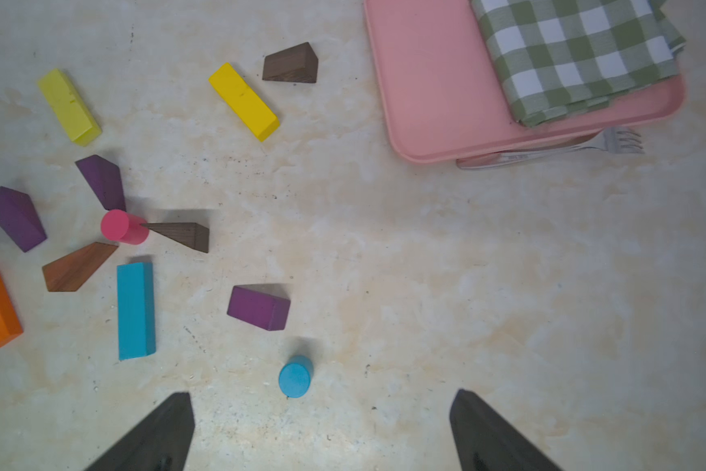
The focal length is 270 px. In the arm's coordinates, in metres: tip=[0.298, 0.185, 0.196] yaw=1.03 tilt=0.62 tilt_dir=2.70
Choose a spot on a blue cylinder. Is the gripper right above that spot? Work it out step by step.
Blue cylinder: at (295, 375)
Where the gripper would land: (338, 326)
Error right in the image ≈ -0.038 m
Error up in the image ≈ -0.037 m
Image right, in the arm's axes = (cos(yaw), sin(yaw)) = (cos(1.03), sin(1.03)) = (0.515, 0.857)
Image up, in the arm's axes = (-sin(yaw), cos(yaw)) = (-0.857, 0.515)
Move = error right * image right + error up * image up = -0.038 * (0.515, 0.857) + (-0.037) * (-0.857, 0.515) = (0.012, -0.052) m
Target = tip + move = (0.298, 0.185) + (0.012, -0.052) = (0.310, 0.133) m
Length of the move = sqrt(0.012^2 + (-0.052)^2) = 0.053 m
Lined up (within 0.02 m)? 0.053 >= 0.02, so no
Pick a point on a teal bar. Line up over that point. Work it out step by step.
Teal bar: at (136, 275)
Where the gripper would land: (338, 326)
Error right in the image ≈ -0.209 m
Error up in the image ≈ 0.046 m
Image right, in the arm's axes = (cos(yaw), sin(yaw)) = (cos(1.03), sin(1.03)) = (0.515, 0.857)
Image up, in the arm's axes = (-sin(yaw), cos(yaw)) = (-0.857, 0.515)
Move = error right * image right + error up * image up = -0.209 * (0.515, 0.857) + 0.046 * (-0.857, 0.515) = (-0.147, -0.155) m
Target = tip + move = (0.298, 0.185) + (-0.147, -0.155) = (0.151, 0.030) m
Length of the move = sqrt((-0.147)^2 + (-0.155)^2) = 0.214 m
Lined up to begin with (within 0.02 m)? 0.214 >= 0.02, so no
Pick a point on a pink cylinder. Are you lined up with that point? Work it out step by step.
Pink cylinder: at (119, 224)
Where the gripper would land: (338, 326)
Error right in the image ≈ -0.220 m
Error up in the image ≈ 0.092 m
Image right, in the arm's axes = (cos(yaw), sin(yaw)) = (cos(1.03), sin(1.03)) = (0.515, 0.857)
Image up, in the arm's axes = (-sin(yaw), cos(yaw)) = (-0.857, 0.515)
Move = error right * image right + error up * image up = -0.220 * (0.515, 0.857) + 0.092 * (-0.857, 0.515) = (-0.192, -0.141) m
Target = tip + move = (0.298, 0.185) + (-0.192, -0.141) = (0.106, 0.044) m
Length of the move = sqrt((-0.192)^2 + (-0.141)^2) = 0.238 m
Lined up (within 0.02 m)? 0.238 >= 0.02, so no
